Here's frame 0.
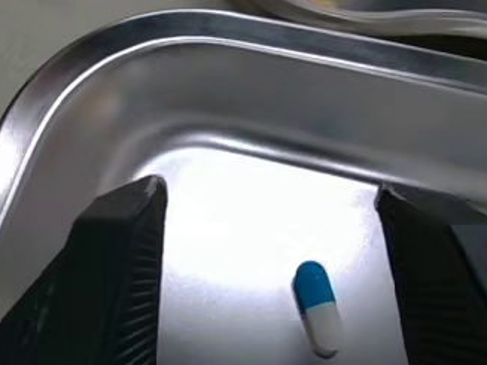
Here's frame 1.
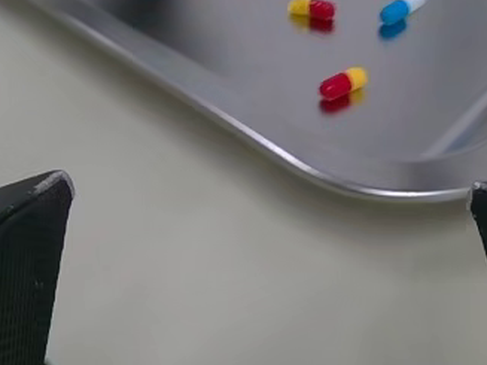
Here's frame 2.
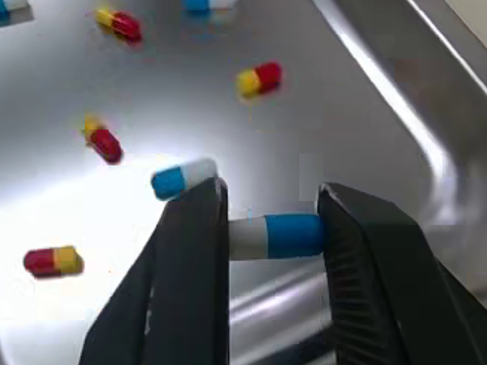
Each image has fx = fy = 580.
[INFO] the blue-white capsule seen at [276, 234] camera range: 10.0 centimetres
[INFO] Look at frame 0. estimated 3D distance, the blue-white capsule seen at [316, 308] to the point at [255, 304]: 1.4 centimetres
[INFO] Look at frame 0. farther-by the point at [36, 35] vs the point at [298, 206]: 2.9 centimetres
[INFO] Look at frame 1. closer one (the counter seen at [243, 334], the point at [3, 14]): the counter seen at [243, 334]
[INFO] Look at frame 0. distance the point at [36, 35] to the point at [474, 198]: 13.6 centimetres
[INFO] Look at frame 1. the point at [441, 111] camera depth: 20.2 centimetres
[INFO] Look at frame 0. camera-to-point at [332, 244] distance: 14.4 centimetres
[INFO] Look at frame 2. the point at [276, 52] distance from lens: 23.5 centimetres
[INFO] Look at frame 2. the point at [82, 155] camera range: 21.1 centimetres
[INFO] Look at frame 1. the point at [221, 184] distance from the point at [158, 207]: 2.1 centimetres
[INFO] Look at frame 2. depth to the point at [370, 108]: 22.3 centimetres
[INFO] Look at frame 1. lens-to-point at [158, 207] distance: 18.4 centimetres
